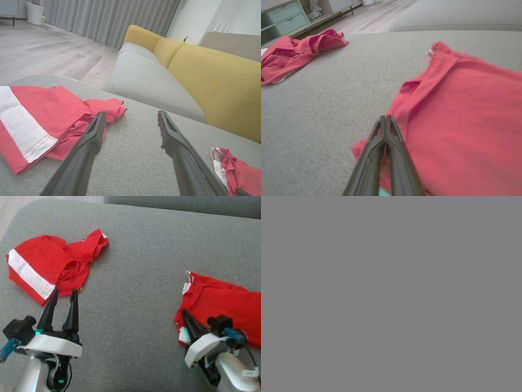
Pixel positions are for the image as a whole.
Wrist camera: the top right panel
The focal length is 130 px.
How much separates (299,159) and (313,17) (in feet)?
8.74

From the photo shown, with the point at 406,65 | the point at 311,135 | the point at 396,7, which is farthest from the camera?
the point at 396,7

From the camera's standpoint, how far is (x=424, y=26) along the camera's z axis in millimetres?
468

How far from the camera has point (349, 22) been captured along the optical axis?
2219mm

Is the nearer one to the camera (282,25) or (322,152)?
(322,152)

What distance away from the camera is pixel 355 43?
31.9 cm

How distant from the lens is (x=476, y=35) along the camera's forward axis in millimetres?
241

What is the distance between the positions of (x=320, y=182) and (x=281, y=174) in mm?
49

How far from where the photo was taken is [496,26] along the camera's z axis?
0.38 metres

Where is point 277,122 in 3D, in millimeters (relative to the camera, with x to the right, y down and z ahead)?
(-153, 32, 166)

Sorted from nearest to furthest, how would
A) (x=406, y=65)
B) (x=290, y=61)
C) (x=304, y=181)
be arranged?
(x=304, y=181) < (x=406, y=65) < (x=290, y=61)

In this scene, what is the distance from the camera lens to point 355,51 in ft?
0.90

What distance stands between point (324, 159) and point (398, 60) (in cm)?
16.3

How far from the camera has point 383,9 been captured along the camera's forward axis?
2.48 meters

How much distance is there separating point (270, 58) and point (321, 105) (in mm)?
191

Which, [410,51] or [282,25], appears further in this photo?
[282,25]

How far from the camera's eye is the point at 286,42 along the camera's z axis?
0.941ft

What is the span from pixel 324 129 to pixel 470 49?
21.9 cm

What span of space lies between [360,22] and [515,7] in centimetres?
207.1

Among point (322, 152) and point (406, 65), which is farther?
point (406, 65)

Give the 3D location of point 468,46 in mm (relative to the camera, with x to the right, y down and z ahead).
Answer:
(113, -76, 208)

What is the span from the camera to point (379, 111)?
141 mm

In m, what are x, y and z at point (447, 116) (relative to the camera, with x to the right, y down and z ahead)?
(0.047, 0.016, 0.115)
